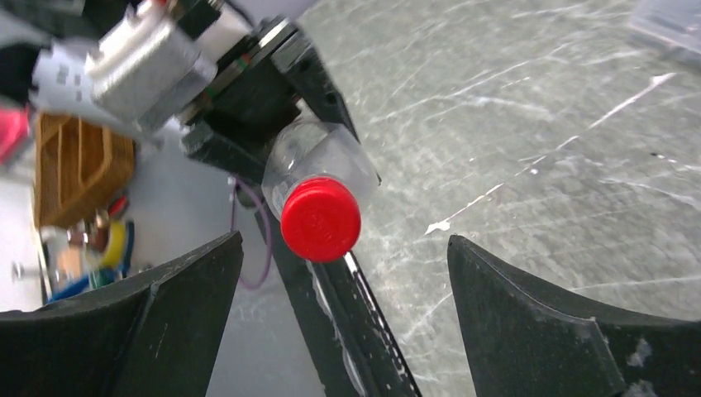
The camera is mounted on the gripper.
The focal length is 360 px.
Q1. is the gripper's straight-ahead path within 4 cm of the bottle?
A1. yes

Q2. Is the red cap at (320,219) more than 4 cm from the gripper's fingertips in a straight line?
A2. no

